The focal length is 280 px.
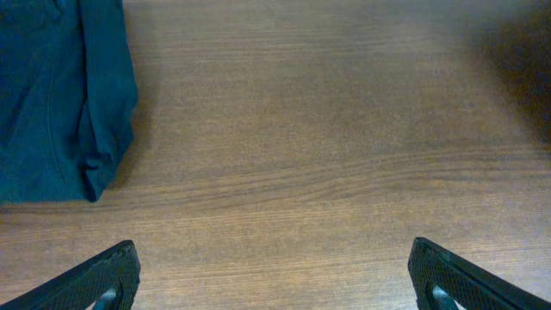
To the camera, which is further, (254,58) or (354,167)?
(254,58)

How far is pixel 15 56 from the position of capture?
0.911 ft

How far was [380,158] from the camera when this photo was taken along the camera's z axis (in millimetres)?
296

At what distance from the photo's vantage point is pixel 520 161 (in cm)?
29.7

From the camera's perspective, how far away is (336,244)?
0.873 feet

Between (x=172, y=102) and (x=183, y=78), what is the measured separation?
0.032m

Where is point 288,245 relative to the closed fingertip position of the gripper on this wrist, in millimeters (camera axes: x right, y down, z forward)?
(13, 52, 170)

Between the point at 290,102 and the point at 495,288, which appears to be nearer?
the point at 495,288

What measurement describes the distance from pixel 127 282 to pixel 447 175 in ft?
0.997

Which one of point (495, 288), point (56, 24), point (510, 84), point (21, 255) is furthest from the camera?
point (510, 84)

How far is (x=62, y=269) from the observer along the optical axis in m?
0.255

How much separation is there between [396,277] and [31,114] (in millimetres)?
365

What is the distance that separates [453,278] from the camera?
0.239ft

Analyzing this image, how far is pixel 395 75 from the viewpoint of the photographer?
33.0cm

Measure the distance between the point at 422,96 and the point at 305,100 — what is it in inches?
5.36

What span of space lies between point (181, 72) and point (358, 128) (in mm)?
214

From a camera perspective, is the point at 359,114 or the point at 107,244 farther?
the point at 359,114

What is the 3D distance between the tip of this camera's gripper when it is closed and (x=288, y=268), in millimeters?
179

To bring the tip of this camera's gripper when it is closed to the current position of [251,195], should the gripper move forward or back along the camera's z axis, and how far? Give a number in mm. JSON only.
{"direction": "forward", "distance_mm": 185}

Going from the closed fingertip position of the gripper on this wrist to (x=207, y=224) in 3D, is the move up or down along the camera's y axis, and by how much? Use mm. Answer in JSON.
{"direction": "down", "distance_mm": 33}

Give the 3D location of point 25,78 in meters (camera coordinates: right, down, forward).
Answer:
(-0.241, -0.074, 0.266)

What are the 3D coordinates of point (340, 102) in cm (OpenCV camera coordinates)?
(7.2, -6.0, 31.7)

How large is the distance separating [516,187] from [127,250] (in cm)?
35.8

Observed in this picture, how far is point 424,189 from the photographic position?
285mm

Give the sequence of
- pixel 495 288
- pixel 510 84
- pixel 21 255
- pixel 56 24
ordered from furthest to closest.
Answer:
pixel 510 84
pixel 56 24
pixel 21 255
pixel 495 288

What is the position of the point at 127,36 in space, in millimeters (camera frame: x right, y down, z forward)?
(-185, -148, 344)

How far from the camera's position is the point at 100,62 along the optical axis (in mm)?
277
